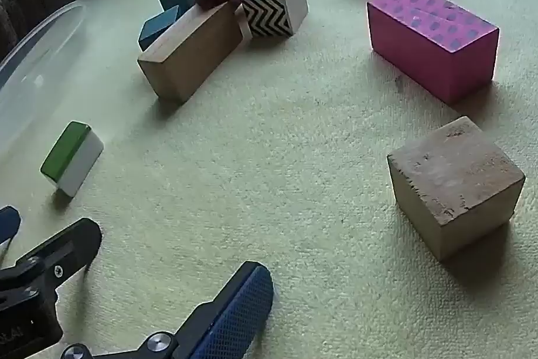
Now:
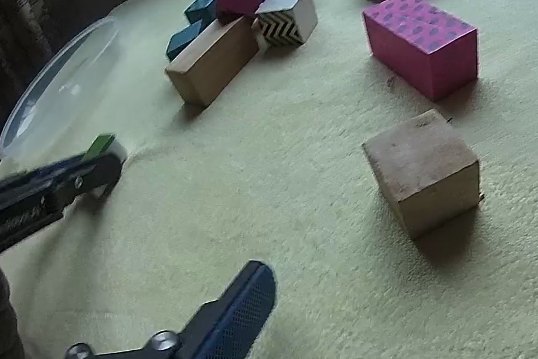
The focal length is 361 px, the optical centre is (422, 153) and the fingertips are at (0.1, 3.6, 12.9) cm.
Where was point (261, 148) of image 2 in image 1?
[251, 153]
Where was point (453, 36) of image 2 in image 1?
[475, 34]
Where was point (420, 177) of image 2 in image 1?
[463, 196]
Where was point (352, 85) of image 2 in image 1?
[353, 83]
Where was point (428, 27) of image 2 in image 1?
[445, 24]
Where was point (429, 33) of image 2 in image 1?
[448, 30]
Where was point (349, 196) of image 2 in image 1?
[362, 212]
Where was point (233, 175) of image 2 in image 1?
[220, 185]
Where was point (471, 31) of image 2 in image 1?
[493, 30]
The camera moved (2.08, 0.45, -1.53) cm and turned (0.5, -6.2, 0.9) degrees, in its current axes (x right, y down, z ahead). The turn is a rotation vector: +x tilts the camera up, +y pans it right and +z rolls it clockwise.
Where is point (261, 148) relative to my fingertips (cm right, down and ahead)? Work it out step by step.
Same point in image 1: (251, 153)
Lens distortion: significant, but it mostly cancels in the depth
With the camera's turn undone = (251, 153) rotated by (-0.5, 6.2, -0.9) degrees = (297, 158)
Shift in x = 297 - 261 = 36 px
Pixels from centre = 297 - 422 = -125 px
Depth = (focal length × move right - pixels from centre × move ahead) / shift = (361 × 2.08 - (-125) × (-1.53)) / 36 = (750.88 - 191.25) / 36 = 559.63 / 36 = 15.5 cm
Right of the camera ≈ -7.5 cm
Down from the camera ≈ -0.2 cm
From the fingertips = (right, down, depth) - fingertips = (-7.5, -0.2, 15.5) - (0.1, 3.6, 12.9) = (-7.6, -3.8, 2.6) cm
If I closed now, would that point be between the fingertips? no
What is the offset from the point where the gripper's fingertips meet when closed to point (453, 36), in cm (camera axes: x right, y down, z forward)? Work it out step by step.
Same point in image 1: (475, 34)
Lens distortion: small
With the camera's turn undone = (475, 34) rotated by (-0.5, 6.2, -0.9) degrees = (514, 34)
Shift in x = 514 - 453 = 61 px
Pixels from centre = 514 - 422 = 92 px
Depth = (focal length × move right - pixels from centre × move ahead) / shift = (361 × 2.08 - 92 × (-1.53)) / 61 = (750.88 - (-140.76)) / 61 = 891.64 / 61 = 14.6 cm
Right of the camera ≈ 1.3 cm
Down from the camera ≈ -4.9 cm
From the fingertips = (right, down, depth) - fingertips = (1.3, -4.9, 14.6) - (0.1, 3.6, 12.9) = (1.2, -8.5, 1.7) cm
If I closed now, would that point be between the fingertips? no
